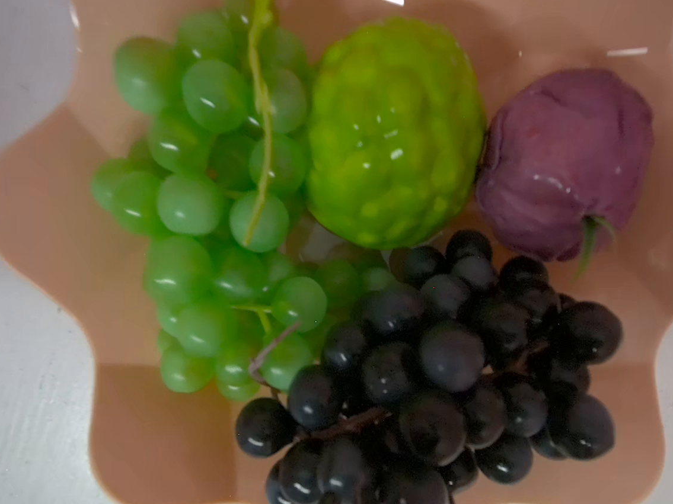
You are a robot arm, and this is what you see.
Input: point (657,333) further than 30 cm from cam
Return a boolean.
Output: False
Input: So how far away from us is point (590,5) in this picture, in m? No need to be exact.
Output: 0.14
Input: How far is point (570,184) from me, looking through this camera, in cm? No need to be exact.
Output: 12
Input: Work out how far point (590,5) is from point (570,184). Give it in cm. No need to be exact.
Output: 7
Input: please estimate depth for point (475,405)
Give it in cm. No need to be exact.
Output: 11
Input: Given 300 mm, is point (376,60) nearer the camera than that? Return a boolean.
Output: True
